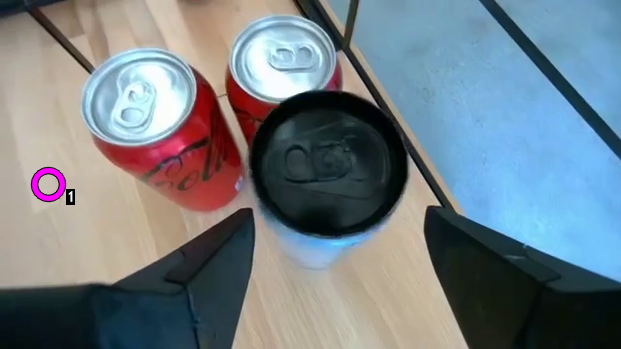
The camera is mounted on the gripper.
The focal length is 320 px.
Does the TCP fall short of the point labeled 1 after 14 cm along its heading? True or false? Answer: true
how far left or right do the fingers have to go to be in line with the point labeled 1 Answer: 26.2 cm left
